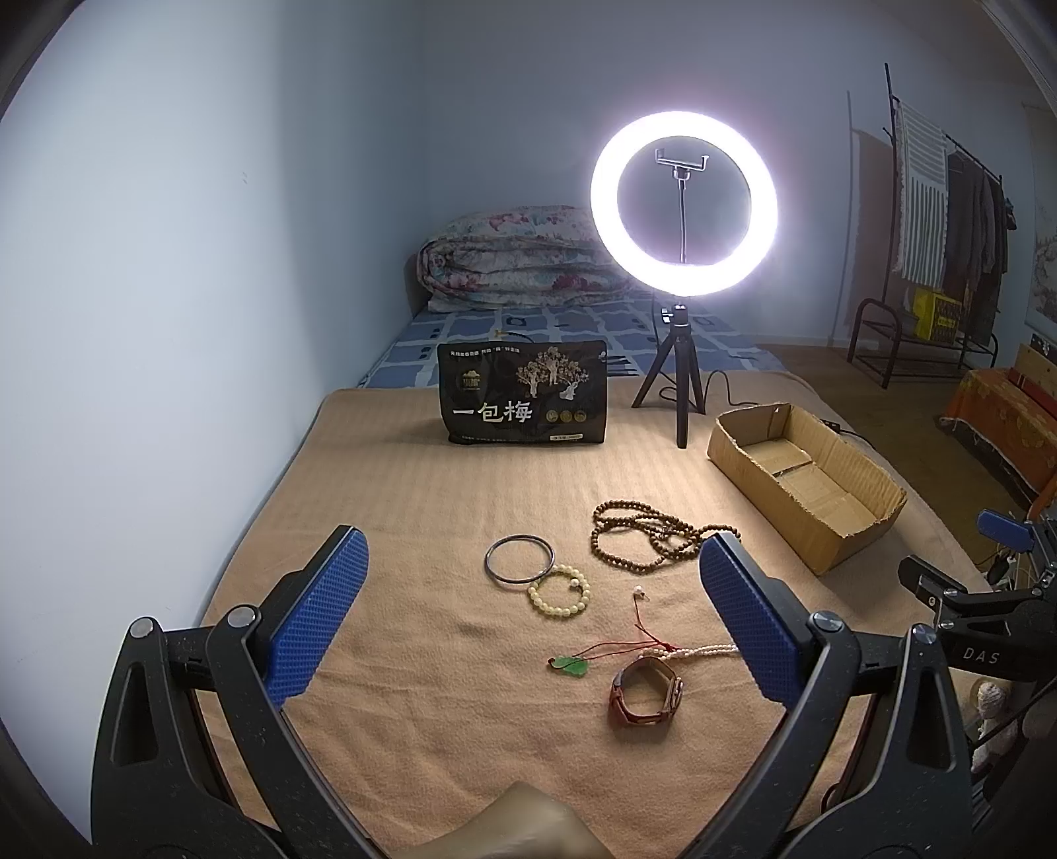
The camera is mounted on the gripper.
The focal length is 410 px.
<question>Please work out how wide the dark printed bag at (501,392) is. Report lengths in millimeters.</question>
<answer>142 millimeters.</answer>
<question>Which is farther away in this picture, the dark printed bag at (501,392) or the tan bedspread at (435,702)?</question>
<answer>The dark printed bag.</answer>
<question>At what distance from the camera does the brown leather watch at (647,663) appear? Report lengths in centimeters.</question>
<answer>29 centimeters.</answer>
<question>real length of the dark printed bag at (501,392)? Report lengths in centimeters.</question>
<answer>23 centimeters.</answer>
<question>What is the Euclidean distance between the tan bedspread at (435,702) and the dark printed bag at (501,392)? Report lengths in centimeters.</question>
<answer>41 centimeters.</answer>
